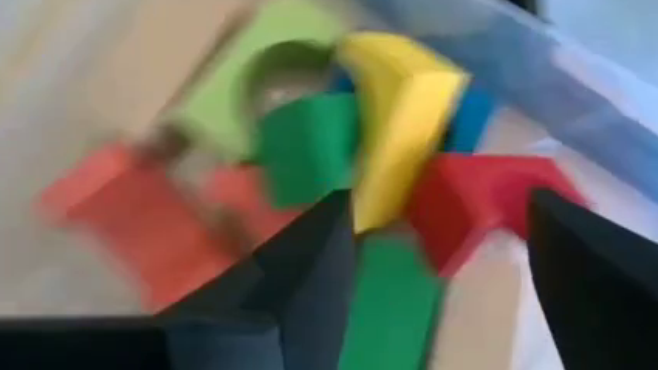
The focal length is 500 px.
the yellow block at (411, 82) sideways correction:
Left 0.003 meters.
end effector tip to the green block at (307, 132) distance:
0.057 meters.
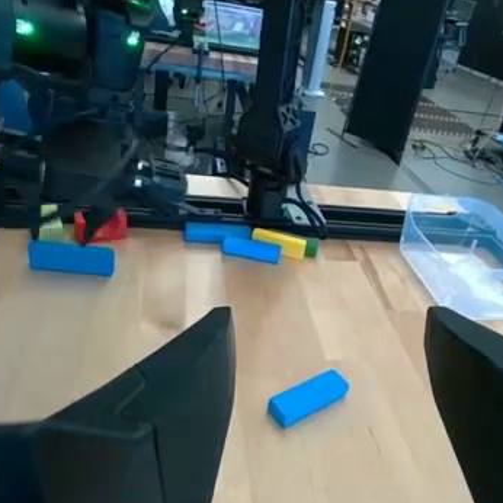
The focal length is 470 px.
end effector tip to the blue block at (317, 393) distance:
0.335 meters.
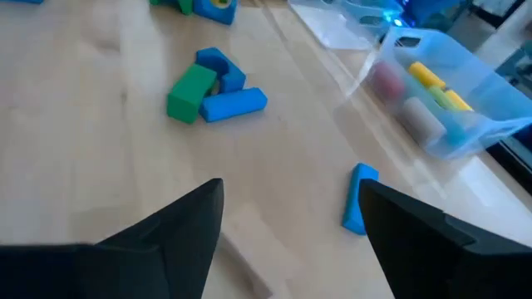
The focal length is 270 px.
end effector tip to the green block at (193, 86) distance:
0.203 meters.
